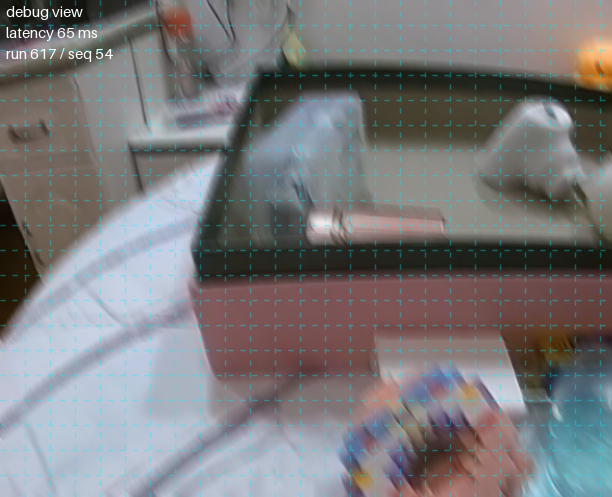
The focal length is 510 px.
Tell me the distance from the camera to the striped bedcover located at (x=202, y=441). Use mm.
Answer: 168mm.
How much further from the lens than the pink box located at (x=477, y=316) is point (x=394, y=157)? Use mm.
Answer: 164mm.
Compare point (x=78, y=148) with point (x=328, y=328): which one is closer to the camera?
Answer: Point (x=328, y=328).
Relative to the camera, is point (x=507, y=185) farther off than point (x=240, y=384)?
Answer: Yes.
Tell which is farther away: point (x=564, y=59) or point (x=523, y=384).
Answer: Point (x=564, y=59).
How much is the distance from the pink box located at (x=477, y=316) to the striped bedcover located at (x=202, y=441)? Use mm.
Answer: 109mm.
